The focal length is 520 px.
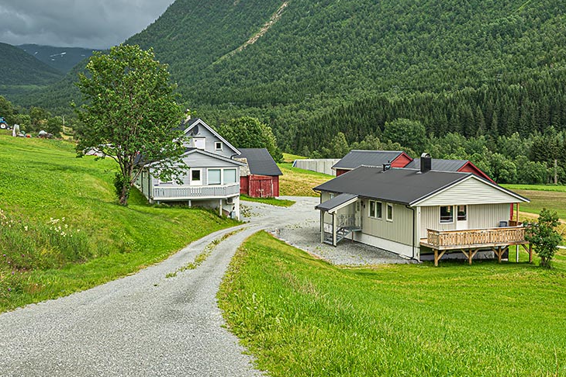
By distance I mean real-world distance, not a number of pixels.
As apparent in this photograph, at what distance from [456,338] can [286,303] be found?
3962mm

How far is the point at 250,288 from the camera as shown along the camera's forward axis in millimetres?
14915

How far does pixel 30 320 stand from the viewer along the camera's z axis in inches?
464

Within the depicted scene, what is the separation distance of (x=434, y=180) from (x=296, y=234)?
12462 mm

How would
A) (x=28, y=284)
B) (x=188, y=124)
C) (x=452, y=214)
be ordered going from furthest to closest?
(x=188, y=124)
(x=452, y=214)
(x=28, y=284)

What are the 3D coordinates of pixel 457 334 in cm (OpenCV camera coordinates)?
(402, 336, 1199)

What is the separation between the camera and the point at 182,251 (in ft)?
89.3

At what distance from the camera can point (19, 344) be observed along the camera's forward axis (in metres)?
9.82

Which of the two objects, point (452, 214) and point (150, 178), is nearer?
point (452, 214)

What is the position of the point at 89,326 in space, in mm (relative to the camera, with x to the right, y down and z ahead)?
(-3917, 2792, 11304)

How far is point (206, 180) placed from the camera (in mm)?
48943

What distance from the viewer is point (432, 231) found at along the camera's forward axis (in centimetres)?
3413

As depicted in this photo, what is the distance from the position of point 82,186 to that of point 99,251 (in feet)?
54.8

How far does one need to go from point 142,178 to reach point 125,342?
41.3 m

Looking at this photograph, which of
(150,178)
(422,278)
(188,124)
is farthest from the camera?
(188,124)

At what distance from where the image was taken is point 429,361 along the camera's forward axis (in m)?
8.15

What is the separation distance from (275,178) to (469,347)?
59.4 meters

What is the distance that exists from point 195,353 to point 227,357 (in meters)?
0.63

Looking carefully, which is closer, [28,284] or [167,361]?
[167,361]

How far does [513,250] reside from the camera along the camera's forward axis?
3768cm

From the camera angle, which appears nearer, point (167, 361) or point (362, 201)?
point (167, 361)

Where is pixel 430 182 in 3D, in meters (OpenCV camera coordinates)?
(10.42, -0.40, 36.23)

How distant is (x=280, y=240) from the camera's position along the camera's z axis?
3695cm
